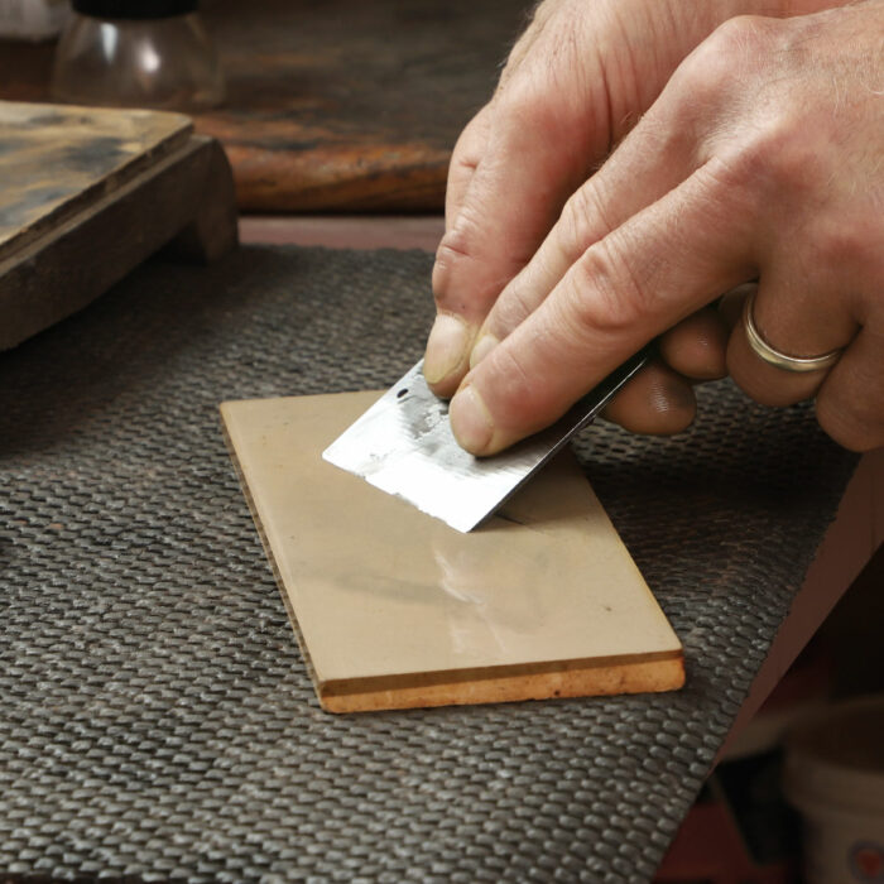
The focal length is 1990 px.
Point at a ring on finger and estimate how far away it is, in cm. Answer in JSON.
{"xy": [778, 354], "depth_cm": 43.9}
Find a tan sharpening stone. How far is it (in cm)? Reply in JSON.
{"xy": [441, 579], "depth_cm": 40.5}
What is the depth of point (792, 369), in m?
0.442
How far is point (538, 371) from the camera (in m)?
0.429
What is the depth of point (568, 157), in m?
0.464
